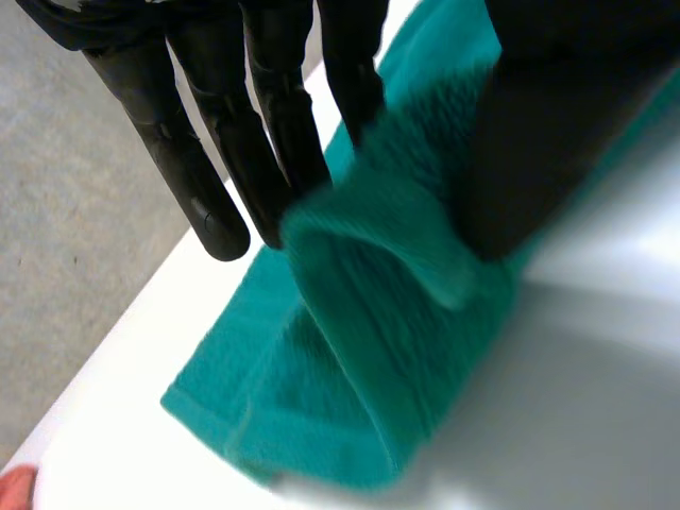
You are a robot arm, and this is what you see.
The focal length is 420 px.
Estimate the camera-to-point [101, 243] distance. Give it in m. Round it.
0.63 metres
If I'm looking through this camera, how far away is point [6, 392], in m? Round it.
0.58 metres
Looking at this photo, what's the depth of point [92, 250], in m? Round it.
0.62 metres
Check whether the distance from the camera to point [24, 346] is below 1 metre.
Yes
